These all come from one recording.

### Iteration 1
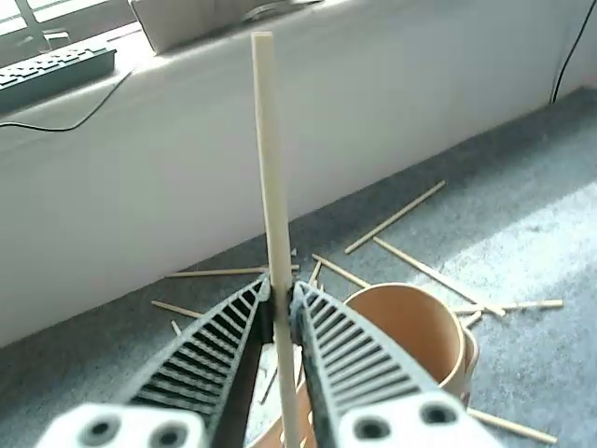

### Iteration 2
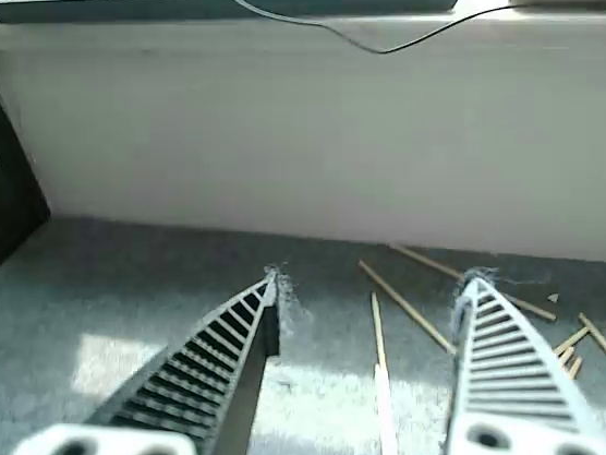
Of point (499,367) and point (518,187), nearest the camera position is point (499,367).
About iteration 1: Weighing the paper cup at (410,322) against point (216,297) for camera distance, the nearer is the paper cup at (410,322).
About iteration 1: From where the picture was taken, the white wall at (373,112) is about 60 cm away.
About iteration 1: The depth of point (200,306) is 51 cm.
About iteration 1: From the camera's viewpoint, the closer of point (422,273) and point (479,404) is point (479,404).
